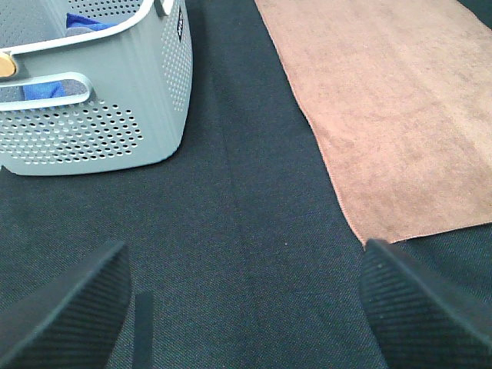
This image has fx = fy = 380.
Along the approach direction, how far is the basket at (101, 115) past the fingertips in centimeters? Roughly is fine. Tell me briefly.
Approx. 30 cm.

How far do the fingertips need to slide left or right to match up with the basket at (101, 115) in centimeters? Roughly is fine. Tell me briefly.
15 cm left.

